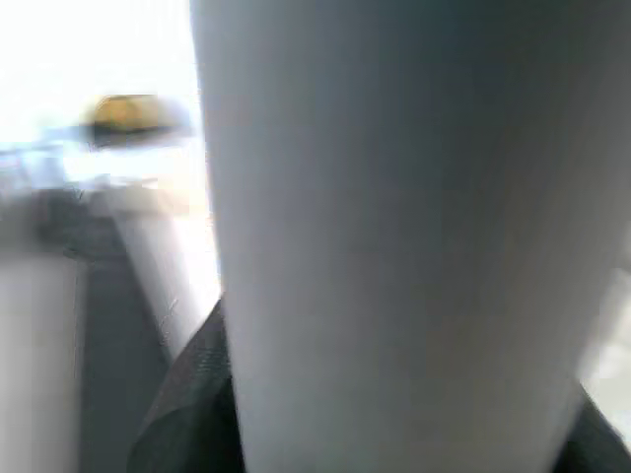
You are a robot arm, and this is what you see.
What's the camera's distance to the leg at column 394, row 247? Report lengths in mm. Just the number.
47

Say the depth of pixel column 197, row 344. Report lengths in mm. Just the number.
68

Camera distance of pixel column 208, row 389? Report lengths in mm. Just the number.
62

